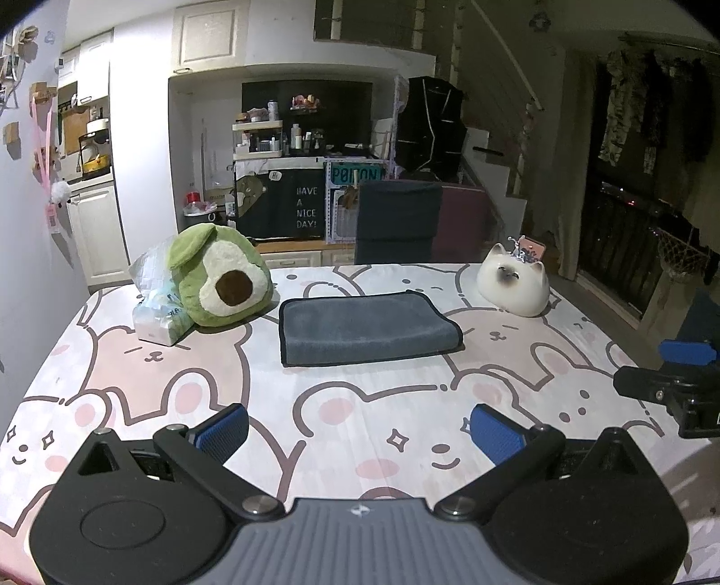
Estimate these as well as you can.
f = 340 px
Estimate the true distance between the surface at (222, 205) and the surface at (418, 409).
about 233 centimeters
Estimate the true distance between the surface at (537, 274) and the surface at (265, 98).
about 227 centimeters
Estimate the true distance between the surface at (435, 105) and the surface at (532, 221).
about 170 centimeters
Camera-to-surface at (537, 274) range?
about 63 centimeters
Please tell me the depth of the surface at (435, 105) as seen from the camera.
about 178 centimeters
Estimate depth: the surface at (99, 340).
about 51 centimeters
